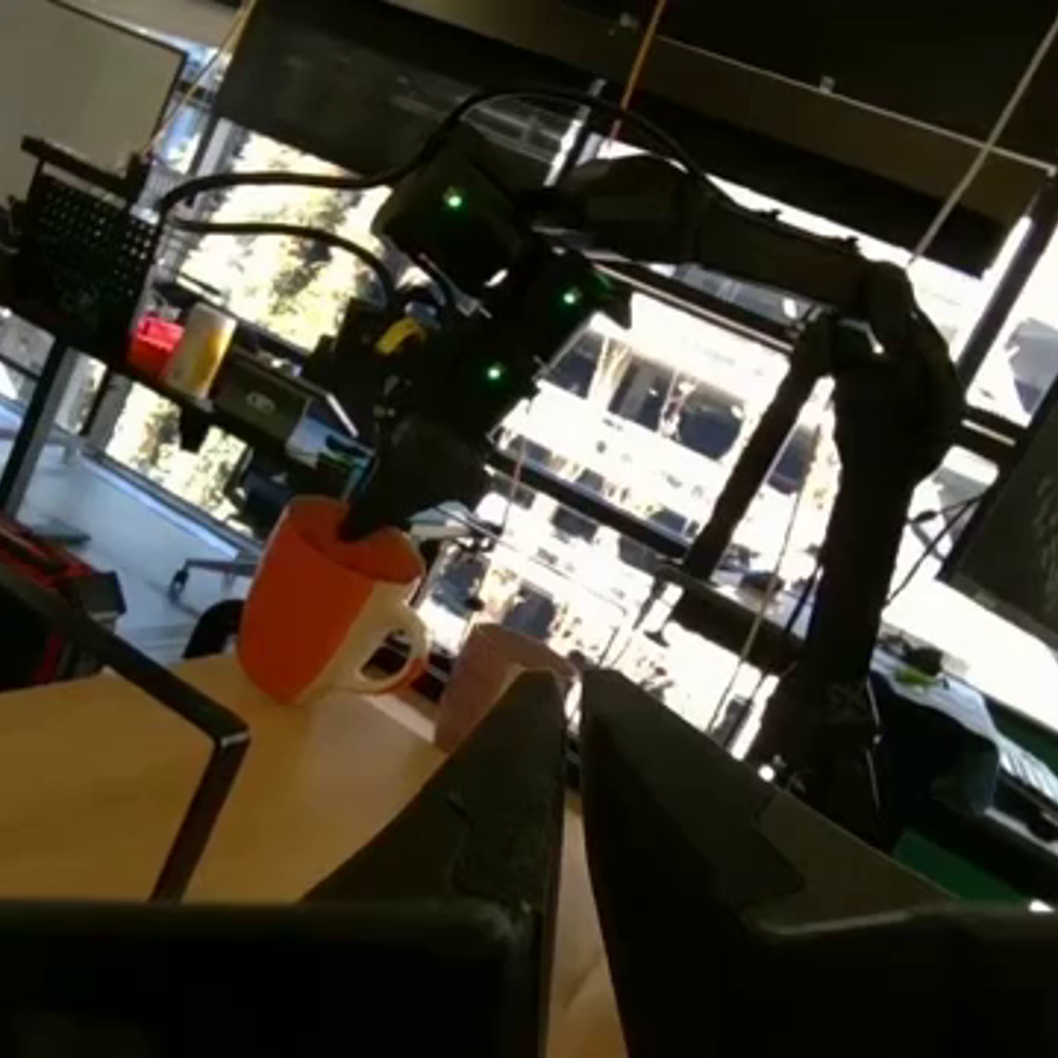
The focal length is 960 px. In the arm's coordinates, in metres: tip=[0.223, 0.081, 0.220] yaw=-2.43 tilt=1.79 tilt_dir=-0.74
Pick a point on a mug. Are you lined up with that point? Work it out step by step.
Mug: at (333, 589)
Going straight down, the gripper lands: below the picture
Offset right in the picture: about -0.060 m
Offset up in the picture: about 0.432 m
Picture right, in the arm's axes = (cos(yaw), sin(yaw)) = (cos(-2.43), sin(-2.43)) = (-0.757, -0.653)
Picture up, in the arm's axes = (-sin(yaw), cos(yaw)) = (0.653, -0.757)
Move = offset right * picture right + offset up * picture up = -0.060 * (-0.757, -0.653) + 0.432 * (0.653, -0.757) = (0.328, -0.288) m
Target = tip + move = (0.223, 0.081) + (0.328, -0.288) = (0.551, -0.207) m
Distance to move = sqrt(0.328^2 + (-0.288)^2) = 0.436 m
Lined up (within 0.02 m)? 0.436 >= 0.02, so no
